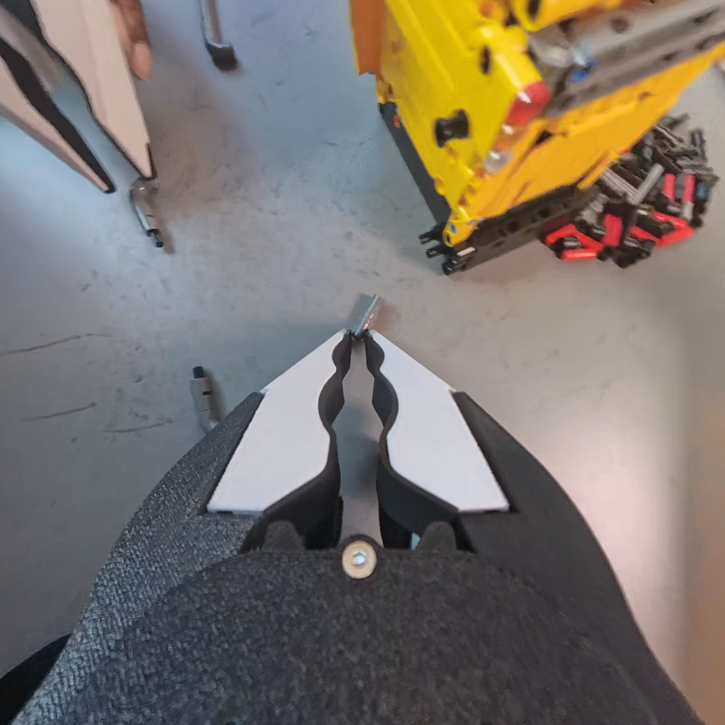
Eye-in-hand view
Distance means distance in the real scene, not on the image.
| measured distance the spot at pixel (99,267) to the spot at pixel (167,478) | 16 cm |
| Euclidean the spot at pixel (299,131)–the spot at pixel (609,386) | 22 cm |
| depth of the spot at pixel (692,613) | 14 cm |
| depth at the spot at pixel (167,478) | 7 cm |
| lens-to-spot at pixel (299,131) distance | 17 cm |
| the spot at pixel (609,386) distance from lens | 15 cm |
| the spot at pixel (99,267) camera distance | 16 cm |
